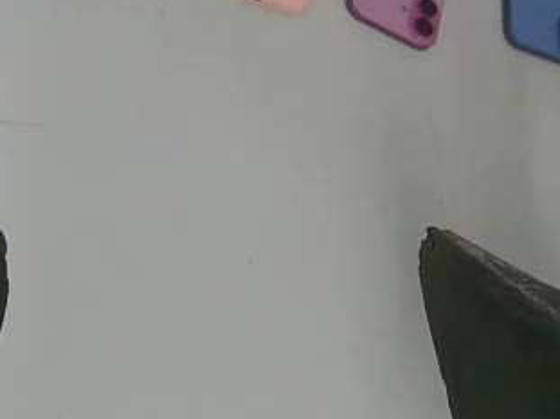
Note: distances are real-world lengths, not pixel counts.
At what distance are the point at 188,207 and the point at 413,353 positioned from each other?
16.2cm

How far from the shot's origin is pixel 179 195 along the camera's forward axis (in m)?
0.39

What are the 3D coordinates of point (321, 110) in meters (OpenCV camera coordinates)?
(0.025, -0.065, 0.448)

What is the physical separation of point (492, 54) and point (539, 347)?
462 millimetres

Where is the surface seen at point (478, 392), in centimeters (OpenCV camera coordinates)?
(3.3, 3.1, 12.2)

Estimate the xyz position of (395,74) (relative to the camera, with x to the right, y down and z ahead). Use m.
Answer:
(0.078, -0.094, 0.481)

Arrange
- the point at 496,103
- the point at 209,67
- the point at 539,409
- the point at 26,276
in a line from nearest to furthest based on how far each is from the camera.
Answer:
the point at 539,409, the point at 26,276, the point at 209,67, the point at 496,103

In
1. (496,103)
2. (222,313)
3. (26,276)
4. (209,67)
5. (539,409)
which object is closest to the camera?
(539,409)

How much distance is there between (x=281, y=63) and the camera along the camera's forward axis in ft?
1.46

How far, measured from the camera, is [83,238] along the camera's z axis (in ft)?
1.19

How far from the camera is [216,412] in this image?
1.221 ft

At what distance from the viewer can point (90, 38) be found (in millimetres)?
392

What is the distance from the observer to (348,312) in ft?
1.38

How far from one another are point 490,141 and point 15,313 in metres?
0.34

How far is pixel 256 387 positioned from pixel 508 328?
29.1 centimetres

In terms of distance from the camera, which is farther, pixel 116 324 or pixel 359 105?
pixel 359 105

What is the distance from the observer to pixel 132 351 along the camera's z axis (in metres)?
0.36

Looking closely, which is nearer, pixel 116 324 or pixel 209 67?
pixel 116 324

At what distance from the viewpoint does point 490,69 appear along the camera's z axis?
520mm

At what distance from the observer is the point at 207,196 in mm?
400

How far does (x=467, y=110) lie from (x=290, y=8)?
147 millimetres

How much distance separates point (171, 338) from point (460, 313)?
263 mm
